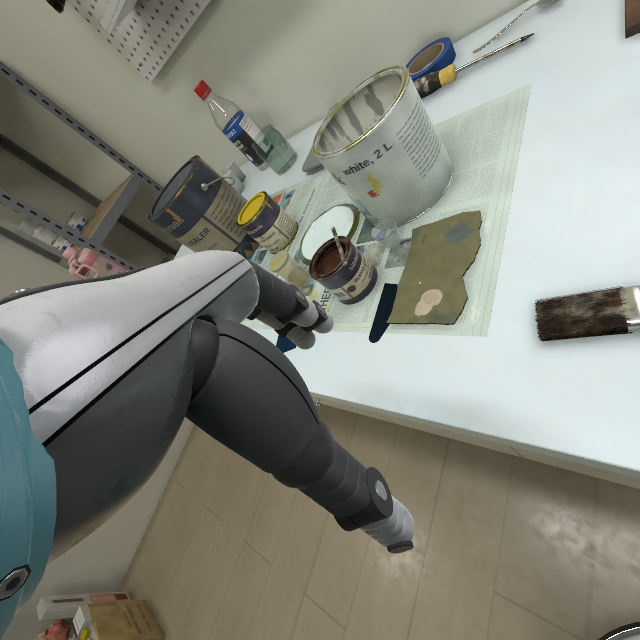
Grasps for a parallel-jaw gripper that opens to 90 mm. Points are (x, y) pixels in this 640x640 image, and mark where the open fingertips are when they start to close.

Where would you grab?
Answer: [[318, 292], [364, 244]]

